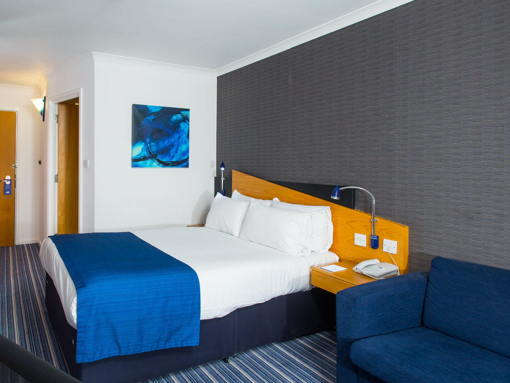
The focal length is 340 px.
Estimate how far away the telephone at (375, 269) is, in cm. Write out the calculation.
Edges: (358, 263), (397, 275)
True span across the view: about 26.6 cm
Span in pixels = sqrt((397 - 358)^2 + (275 - 263)^2) = 41 px
Depth = focal length * true span / span in pixels = 340 * 26.6 / 41 = 220.6 cm
